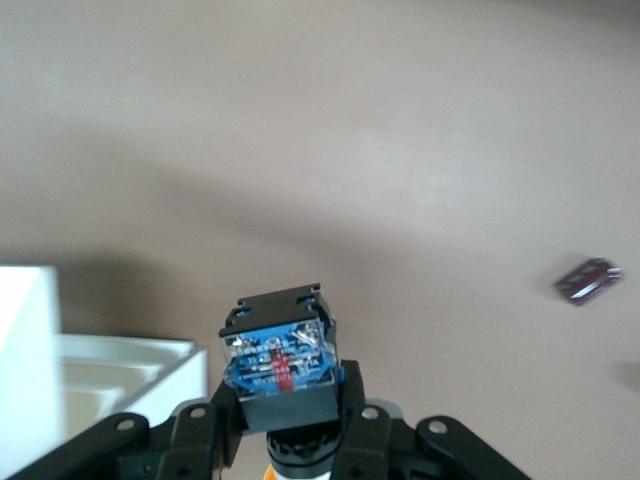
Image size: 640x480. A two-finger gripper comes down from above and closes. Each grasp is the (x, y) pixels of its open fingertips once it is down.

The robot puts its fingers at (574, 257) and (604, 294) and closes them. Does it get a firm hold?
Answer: Yes

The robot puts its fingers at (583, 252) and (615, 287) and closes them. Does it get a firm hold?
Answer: Yes

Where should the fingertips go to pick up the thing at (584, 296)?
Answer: [[572, 261], [598, 296]]

